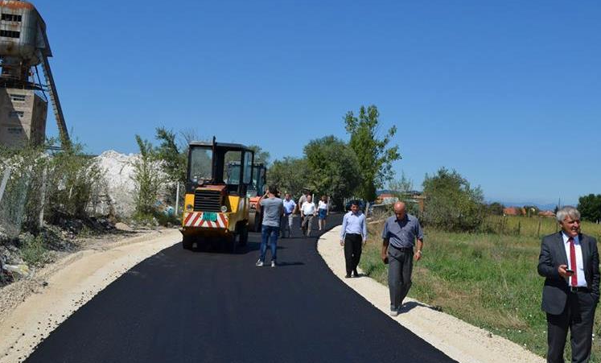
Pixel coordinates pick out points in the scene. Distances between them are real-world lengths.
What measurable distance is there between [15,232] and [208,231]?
199 inches

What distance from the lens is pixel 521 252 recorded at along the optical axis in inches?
933

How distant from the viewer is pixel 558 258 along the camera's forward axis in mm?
5835

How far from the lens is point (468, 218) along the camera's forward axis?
37.2 m

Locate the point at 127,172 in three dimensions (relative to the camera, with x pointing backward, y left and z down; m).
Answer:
(-47.31, 13.20, -0.67)

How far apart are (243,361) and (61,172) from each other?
46.5 ft

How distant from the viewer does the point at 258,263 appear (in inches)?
583

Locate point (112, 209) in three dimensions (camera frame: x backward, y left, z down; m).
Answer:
(-24.21, 7.35, 1.10)

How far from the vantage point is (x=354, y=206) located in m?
14.0

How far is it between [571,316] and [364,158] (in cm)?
5826

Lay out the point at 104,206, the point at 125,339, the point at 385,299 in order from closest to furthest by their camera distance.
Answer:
the point at 125,339 → the point at 385,299 → the point at 104,206

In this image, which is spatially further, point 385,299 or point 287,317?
point 385,299

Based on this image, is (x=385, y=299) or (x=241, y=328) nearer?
(x=241, y=328)

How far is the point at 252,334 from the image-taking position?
773cm

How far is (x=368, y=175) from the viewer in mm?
64125

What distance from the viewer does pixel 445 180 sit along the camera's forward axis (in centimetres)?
4053

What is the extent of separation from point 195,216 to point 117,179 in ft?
97.6

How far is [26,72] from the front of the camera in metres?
48.7

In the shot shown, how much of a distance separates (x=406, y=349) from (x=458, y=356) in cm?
60

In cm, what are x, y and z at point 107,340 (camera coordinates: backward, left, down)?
(-710, 222, 183)

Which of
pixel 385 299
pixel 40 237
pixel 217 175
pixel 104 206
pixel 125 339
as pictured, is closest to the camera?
pixel 125 339

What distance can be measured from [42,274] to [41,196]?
5.37 meters

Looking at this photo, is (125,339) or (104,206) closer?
(125,339)
